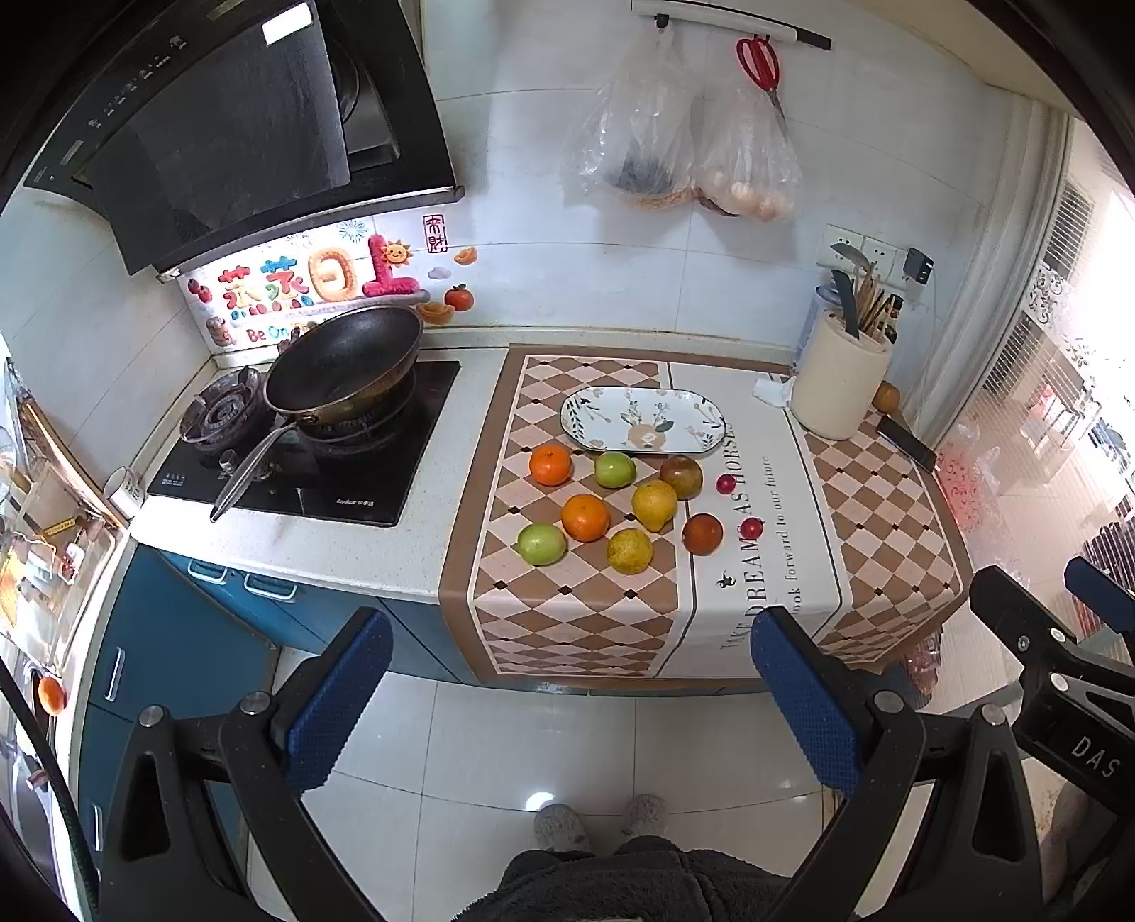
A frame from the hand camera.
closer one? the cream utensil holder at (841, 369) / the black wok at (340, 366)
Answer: the cream utensil holder
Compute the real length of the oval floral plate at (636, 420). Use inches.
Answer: 11 in
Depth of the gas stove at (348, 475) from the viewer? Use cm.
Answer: 66 cm
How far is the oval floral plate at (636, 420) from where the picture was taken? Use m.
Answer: 0.73 m
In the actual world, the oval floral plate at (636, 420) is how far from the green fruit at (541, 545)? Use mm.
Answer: 302 mm
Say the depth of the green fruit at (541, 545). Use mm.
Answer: 538 mm
